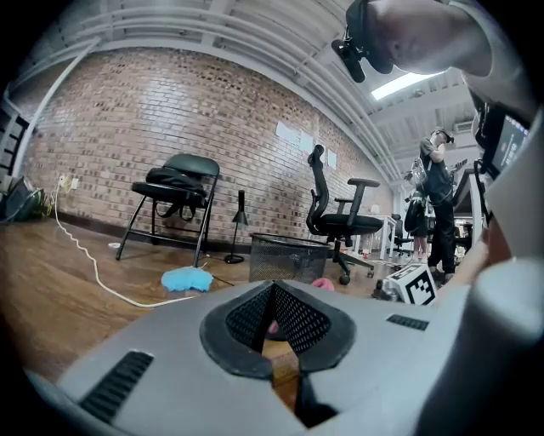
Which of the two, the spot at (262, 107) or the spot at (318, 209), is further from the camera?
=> the spot at (262, 107)
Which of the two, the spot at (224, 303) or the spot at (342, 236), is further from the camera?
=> the spot at (342, 236)
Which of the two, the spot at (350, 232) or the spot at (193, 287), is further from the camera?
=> the spot at (350, 232)
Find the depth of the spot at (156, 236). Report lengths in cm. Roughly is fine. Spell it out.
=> eighty-one centimetres
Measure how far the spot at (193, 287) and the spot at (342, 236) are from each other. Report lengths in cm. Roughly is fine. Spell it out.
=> one hundred eleven centimetres
